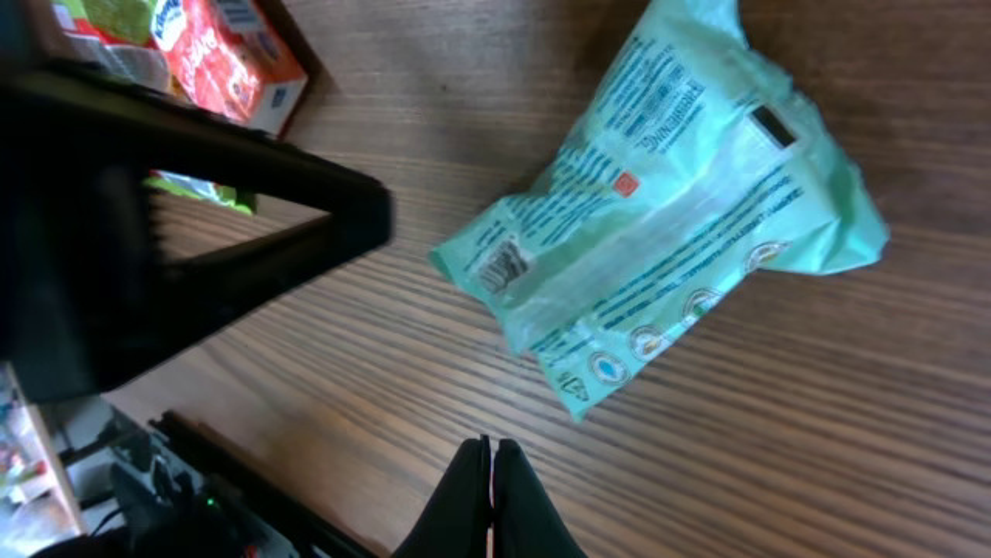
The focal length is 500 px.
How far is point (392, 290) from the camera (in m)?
0.242
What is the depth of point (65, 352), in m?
0.102
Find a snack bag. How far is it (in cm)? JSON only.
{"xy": [697, 191], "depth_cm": 11.8}
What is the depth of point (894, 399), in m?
0.138
